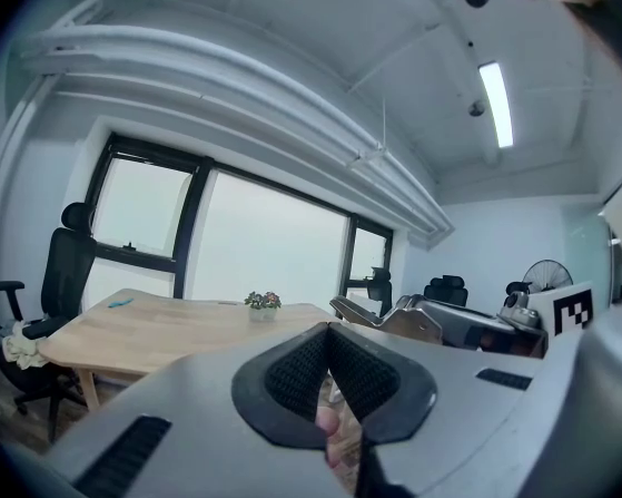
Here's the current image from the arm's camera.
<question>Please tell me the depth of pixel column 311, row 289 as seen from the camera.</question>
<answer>71.9 inches or so.</answer>
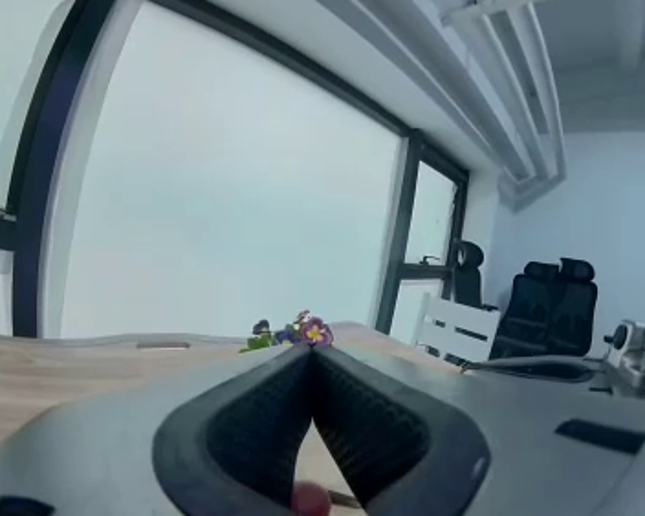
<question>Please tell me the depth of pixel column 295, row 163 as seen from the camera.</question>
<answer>44.6 inches or so.</answer>
